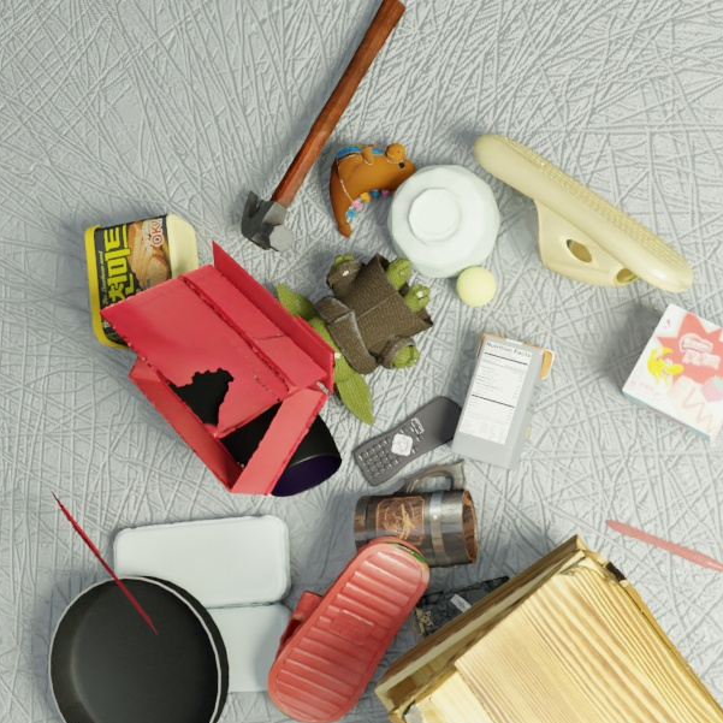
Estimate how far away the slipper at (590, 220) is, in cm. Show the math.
Edges: (473, 141), (689, 287)
Actual size across the view ≈ 25.3 cm
Size in the image = √((689 - 473)² + (287 - 141)²) = 261 px
Focal length ≈ 1100 px
Distance = focal length × actual size / size in the image = 1100 × 25.3 / 261 = 106.6 cm
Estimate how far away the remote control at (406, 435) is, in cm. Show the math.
Edges: (359, 470), (461, 407)
Actual size across the view ≈ 12.4 cm
Size in the image = √((461 - 359)² + (470 - 407)²) = 120 px
Distance = focal length × actual size / size in the image = 1100 × 12.4 / 120 = 113.7 cm
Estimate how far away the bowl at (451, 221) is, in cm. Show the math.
Edges: (387, 221), (501, 221)
Actual size across the view ≈ 11.5 cm
Size in the image = 501 - 387 = 114 px
Distance = focal length × actual size / size in the image = 1100 × 11.5 / 114 = 111.0 cm
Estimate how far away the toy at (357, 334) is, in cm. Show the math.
Edges: (280, 283), (367, 424)
Actual size across the view ≈ 16.9 cm
Size in the image = √((367 - 280)² + (424 - 283)²) = 166 px
Distance = focal length × actual size / size in the image = 1100 × 16.9 / 166 = 112.0 cm
